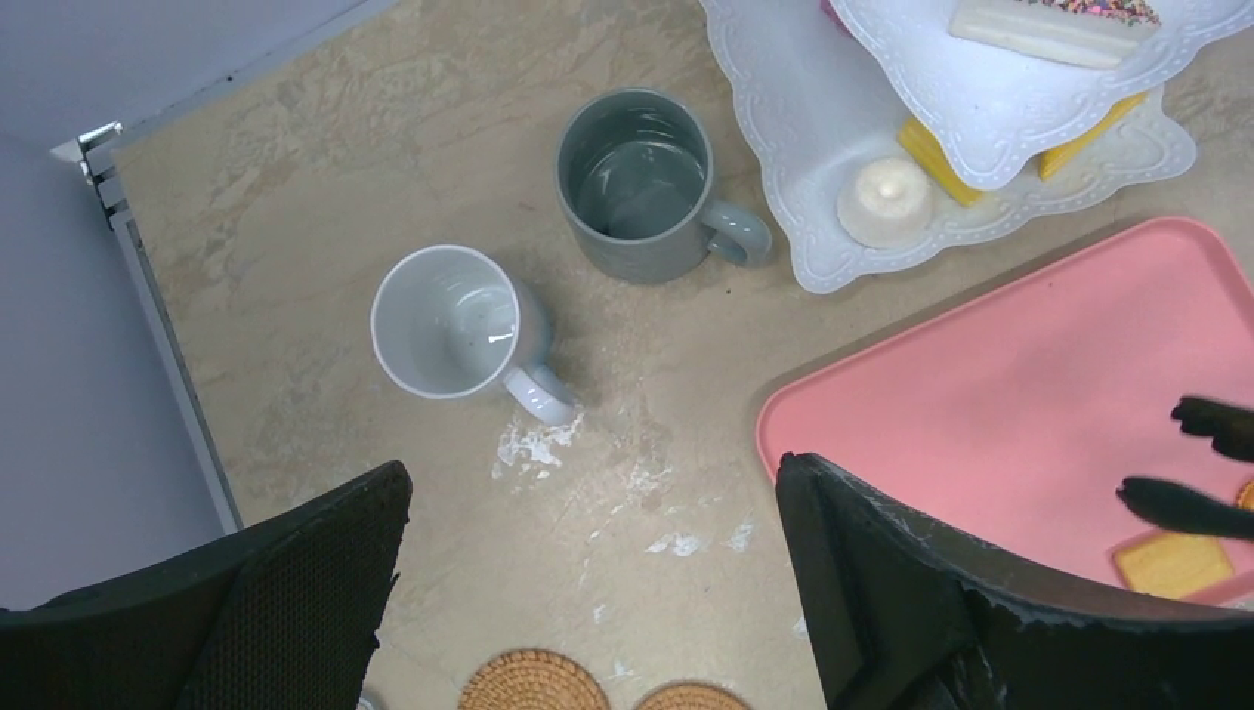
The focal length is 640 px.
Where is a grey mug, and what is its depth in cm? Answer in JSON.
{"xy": [646, 215], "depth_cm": 42.6}
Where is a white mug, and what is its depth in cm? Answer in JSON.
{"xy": [459, 324], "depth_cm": 43.6}
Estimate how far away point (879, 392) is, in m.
0.41
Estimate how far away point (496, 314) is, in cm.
43.6
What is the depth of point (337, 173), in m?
0.46
